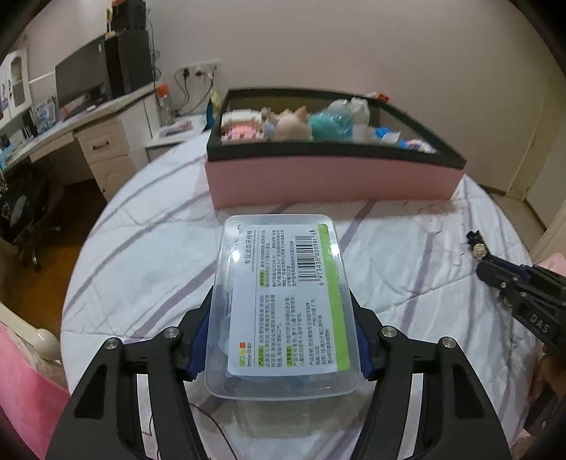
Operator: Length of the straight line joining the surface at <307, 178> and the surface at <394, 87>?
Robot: 147.1 cm
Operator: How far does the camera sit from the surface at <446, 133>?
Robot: 125.7 cm
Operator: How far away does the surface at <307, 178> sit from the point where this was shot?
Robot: 17.2 cm
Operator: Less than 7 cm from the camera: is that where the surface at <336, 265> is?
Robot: no
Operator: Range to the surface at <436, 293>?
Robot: 12.7 cm
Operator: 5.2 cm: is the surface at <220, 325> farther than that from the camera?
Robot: yes
